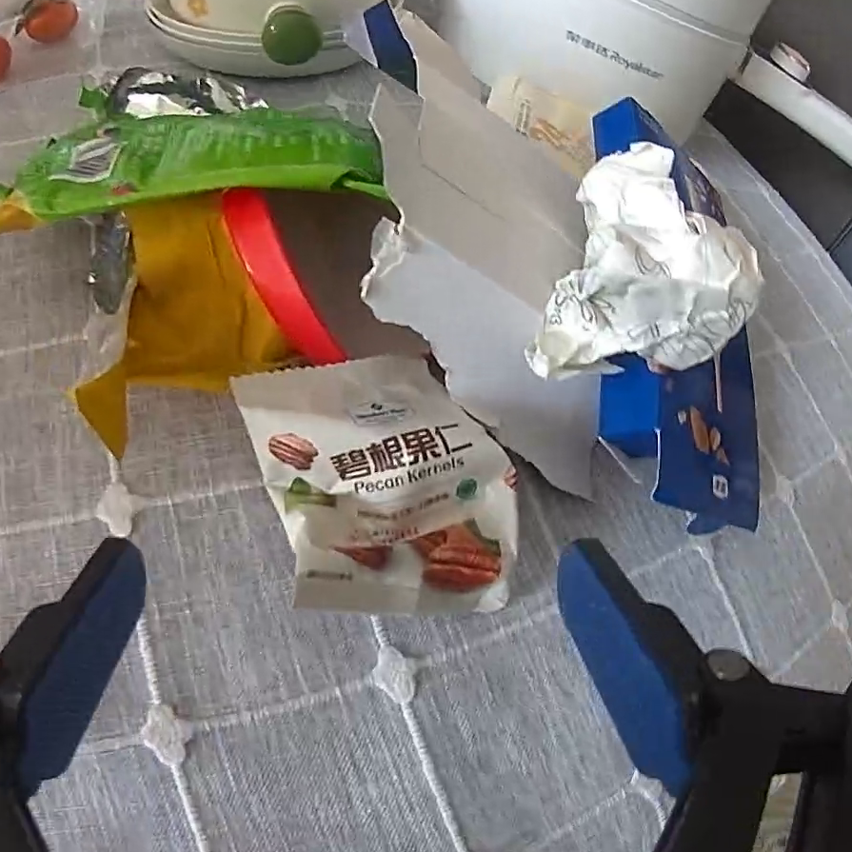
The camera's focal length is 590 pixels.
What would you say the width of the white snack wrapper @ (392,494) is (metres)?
0.07 metres.

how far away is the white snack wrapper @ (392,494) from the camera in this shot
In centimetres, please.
16 centimetres.

